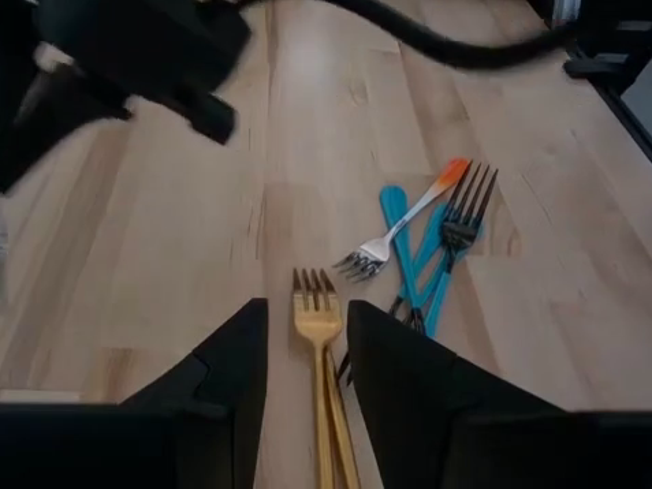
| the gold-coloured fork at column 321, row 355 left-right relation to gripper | right |
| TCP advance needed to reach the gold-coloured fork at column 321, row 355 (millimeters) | 114 |
